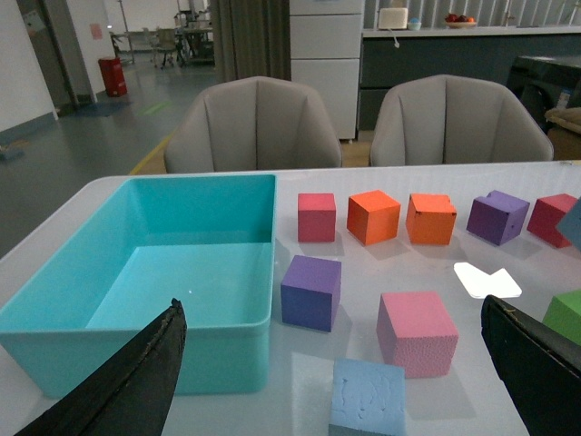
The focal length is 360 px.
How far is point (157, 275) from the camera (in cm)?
52.7
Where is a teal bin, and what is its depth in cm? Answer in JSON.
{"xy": [191, 240], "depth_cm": 60.1}
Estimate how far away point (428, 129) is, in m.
1.046
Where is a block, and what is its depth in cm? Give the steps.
Location: (416, 329)
Opposite edges: (417, 292), (417, 377)
Size in the image = 377 - 292 = 85 px
Actual size ≈ 8.5 cm
Distance from the camera = focal length × actual size / size in the image = 360 × 8.5 / 85 = 36.0 cm
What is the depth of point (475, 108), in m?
1.034
